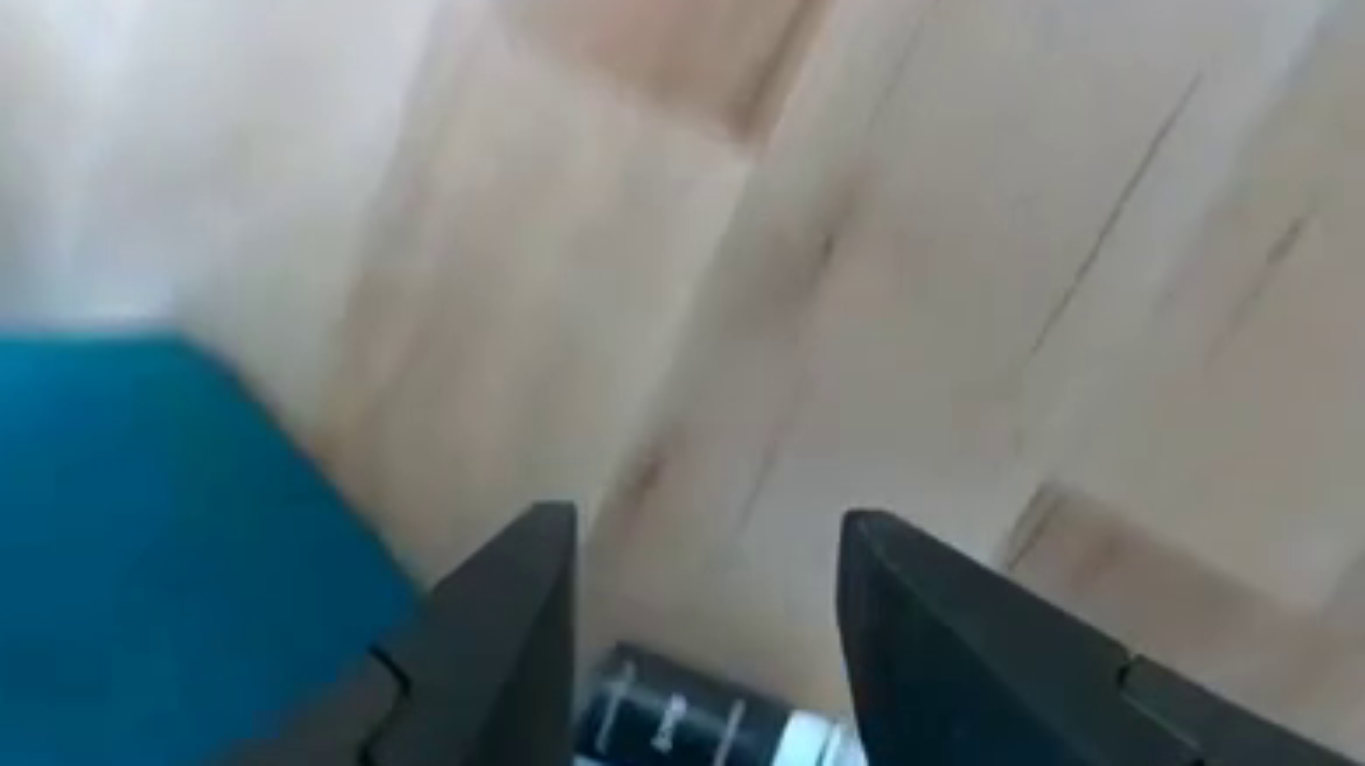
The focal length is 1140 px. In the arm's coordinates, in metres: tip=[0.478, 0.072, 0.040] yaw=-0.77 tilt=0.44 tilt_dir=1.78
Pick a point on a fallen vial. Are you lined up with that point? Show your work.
Fallen vial: at (705, 757)
Going straight down, the gripper lands at: (791, 507)
Gap right in the image ≈ -0.007 m
Gap up in the image ≈ -0.027 m
Image right, in the arm's axes = (cos(yaw), sin(yaw)) = (cos(-0.77), sin(-0.77)) = (0.718, -0.696)
Image up, in the arm's axes = (-sin(yaw), cos(yaw)) = (0.696, 0.718)
Move = gap right × image right + gap up × image up = -0.007 × (0.718, -0.696) + (-0.027) × (0.696, 0.718) = (-0.024, -0.015) m
Target = tip + move = (0.478, 0.072) + (-0.024, -0.015) = (0.454, 0.057) m
Length of the move = √((-0.024)² + (-0.015)²) = 0.028 m
Lined up (within 0.02 m)? 0.028 ≥ 0.02, so no
